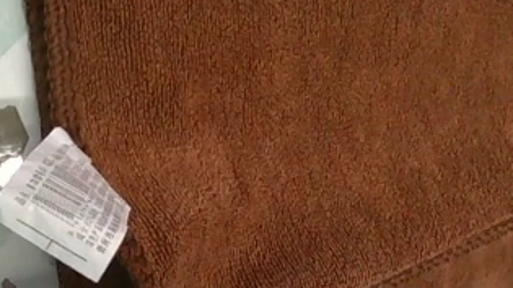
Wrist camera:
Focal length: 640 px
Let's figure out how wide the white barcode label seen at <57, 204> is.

Roughly 0.03 m.

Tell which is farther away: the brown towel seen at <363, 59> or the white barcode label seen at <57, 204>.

The brown towel sits farther back.

